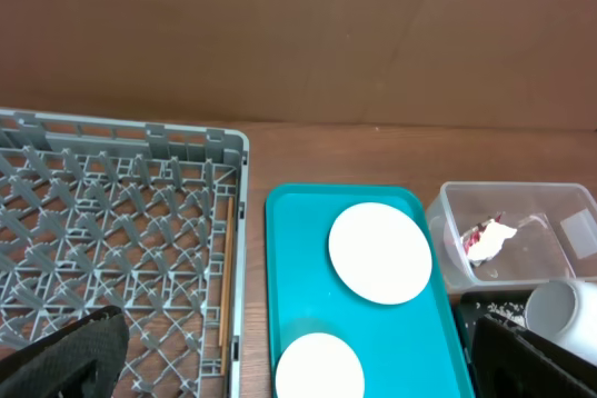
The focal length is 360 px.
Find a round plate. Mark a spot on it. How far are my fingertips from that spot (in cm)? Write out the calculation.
Where the fingertips would meet: at (297, 326), depth ~ 9.5 cm
Round plate: at (380, 251), depth ~ 63.7 cm
Ahead = object depth - fingertip depth = 63.7 - 9.5 = 54.2 cm
Right of the fingertips ~ 14.0 cm
Down from the fingertips ~ 6.0 cm
Total distance = sqrt(ahead**2 + right**2 + down**2) = sqrt(54.2**2 + 14.0**2 + 6.0**2) = 56.3 cm
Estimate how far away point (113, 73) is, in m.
0.60
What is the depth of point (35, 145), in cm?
58.6
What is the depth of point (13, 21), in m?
0.51
